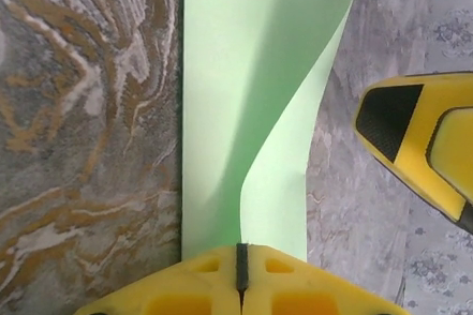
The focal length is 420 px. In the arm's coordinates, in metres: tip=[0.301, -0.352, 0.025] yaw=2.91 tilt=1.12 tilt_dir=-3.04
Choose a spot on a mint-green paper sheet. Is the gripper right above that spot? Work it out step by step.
Mint-green paper sheet: pixel (262, 38)
Spot straight below the gripper: (194, 259)
Gap right in the picture ~ 0.028 m
Gap up in the picture ~ 0.052 m
Picture right, in the arm's axes = (cos(yaw), sin(yaw)) = (cos(2.91), sin(2.91)) = (-0.973, 0.230)
Picture up, in the arm's axes = (-sin(yaw), cos(yaw)) = (-0.230, -0.973)
Move = gap right * picture right + gap up * picture up = 0.028 * (-0.973, 0.230) + 0.052 * (-0.230, -0.973) = (-0.039, -0.044) m
Goal = tip + move = (0.301, -0.352) + (-0.039, -0.044) = (0.262, -0.396) m
Distance to move = sqrt((-0.039)**2 + (-0.044)**2) = 0.059 m
Lined up (within 0.02 m)? 0.059 >= 0.02, so no
